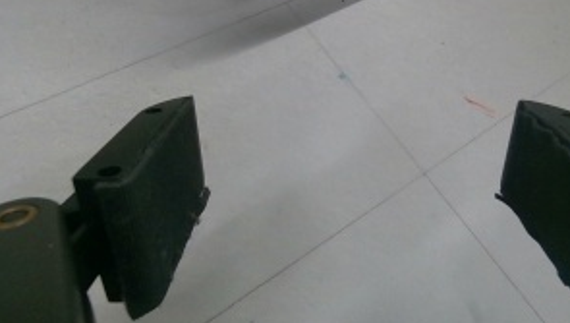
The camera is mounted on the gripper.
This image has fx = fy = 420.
What is the distance between the camera and pixel x=82, y=159?
A. 4.5 cm
B. 2.5 cm
C. 14.0 cm
D. 7.9 cm
=> C
Estimate the distance that separates pixel x=82, y=184 and pixel x=101, y=173.
=> 0.4 cm
Which one is more in the foreground, pixel x=101, y=173 or pixel x=60, y=22?
A. pixel x=60, y=22
B. pixel x=101, y=173
=> B
I'm checking: pixel x=16, y=0 further than 22 cm from the camera?
A. No
B. Yes
=> A
How far off is pixel x=559, y=219 from whoever took this picture?
A. 8.1 cm
B. 4.4 cm
=> A
what is distance of pixel x=82, y=184 to the camera
A. 12.3 cm
B. 20.3 cm
C. 4.5 cm
D. 7.4 cm
=> D
What is the depth value of pixel x=513, y=269?
A. 23.3 cm
B. 39.8 cm
C. 68.1 cm
D. 13.6 cm
=> D
